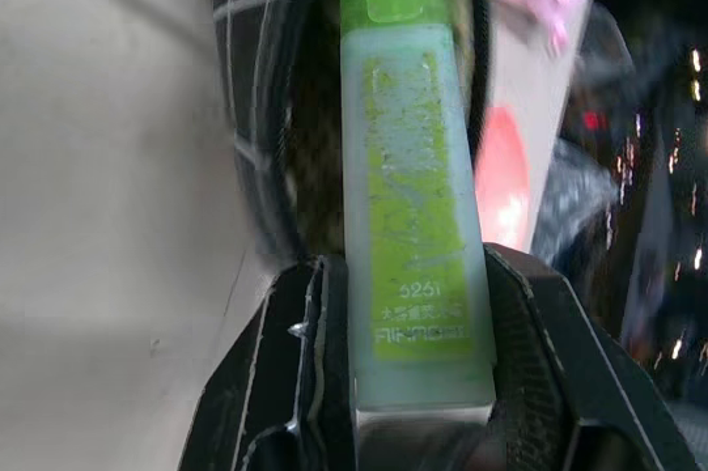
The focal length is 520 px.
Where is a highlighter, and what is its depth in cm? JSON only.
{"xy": [410, 173], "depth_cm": 9.6}
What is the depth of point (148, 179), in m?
0.193
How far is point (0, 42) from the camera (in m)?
0.149
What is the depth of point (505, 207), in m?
0.414
